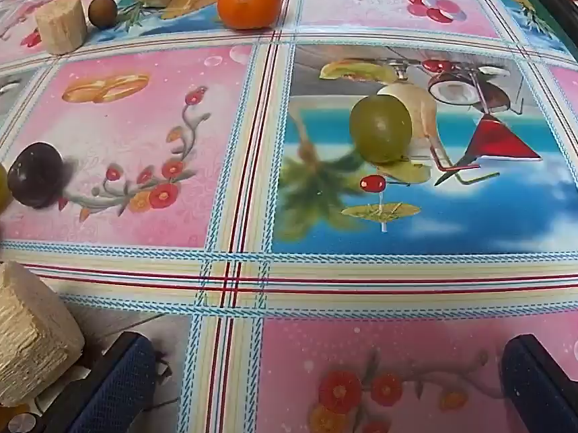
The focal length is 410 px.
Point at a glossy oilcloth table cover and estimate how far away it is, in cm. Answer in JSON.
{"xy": [329, 306], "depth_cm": 12.1}
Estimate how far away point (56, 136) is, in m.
0.168
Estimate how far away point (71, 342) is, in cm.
9.6
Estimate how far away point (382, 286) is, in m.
0.125
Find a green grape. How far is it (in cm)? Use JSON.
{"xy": [381, 130], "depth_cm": 14.4}
